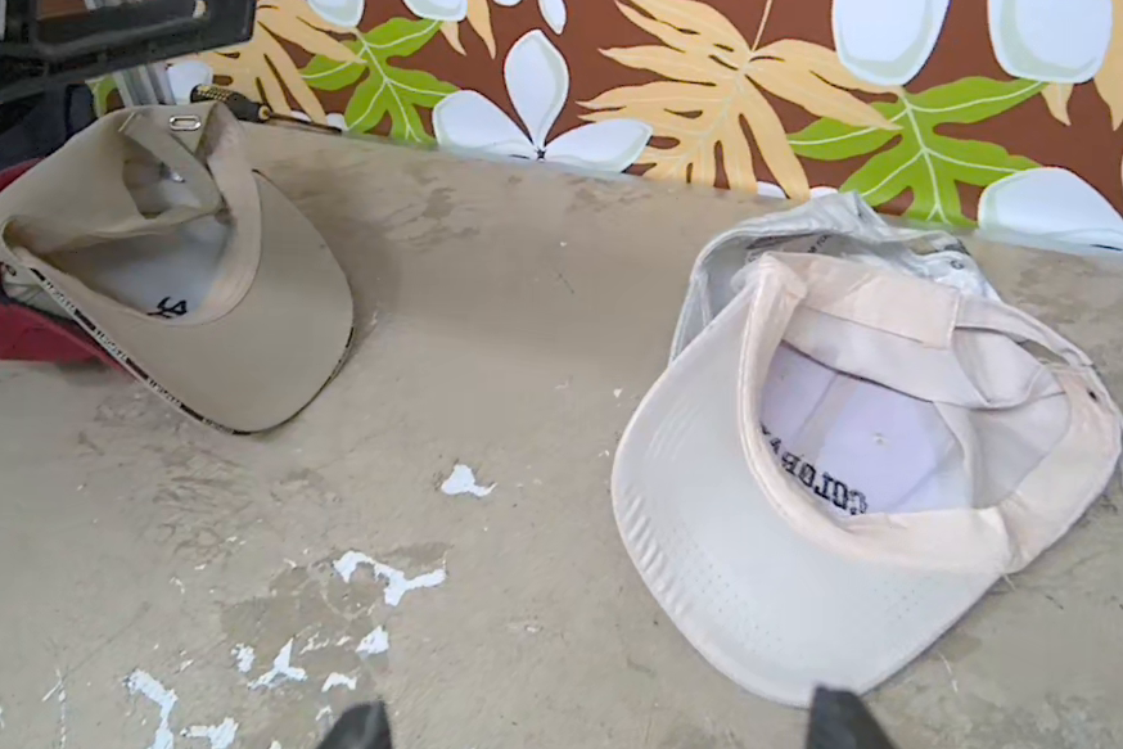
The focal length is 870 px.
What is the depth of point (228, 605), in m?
0.45
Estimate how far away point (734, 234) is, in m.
0.52
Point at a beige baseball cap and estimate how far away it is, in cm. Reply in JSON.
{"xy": [166, 244], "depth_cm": 58.4}
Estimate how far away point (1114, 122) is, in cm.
61.8
